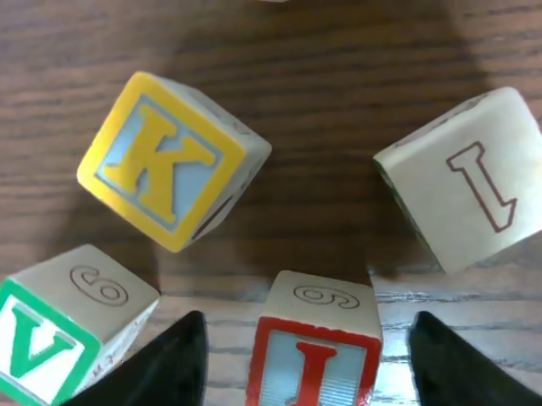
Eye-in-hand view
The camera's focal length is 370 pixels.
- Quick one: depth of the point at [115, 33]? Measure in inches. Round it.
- 4 inches
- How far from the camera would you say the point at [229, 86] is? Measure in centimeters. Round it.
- 11 centimeters
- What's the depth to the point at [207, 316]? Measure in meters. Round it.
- 0.12 meters
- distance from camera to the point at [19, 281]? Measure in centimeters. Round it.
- 10 centimeters
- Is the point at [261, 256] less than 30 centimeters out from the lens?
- Yes
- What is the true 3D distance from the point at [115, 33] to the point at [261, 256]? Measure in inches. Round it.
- 3 inches
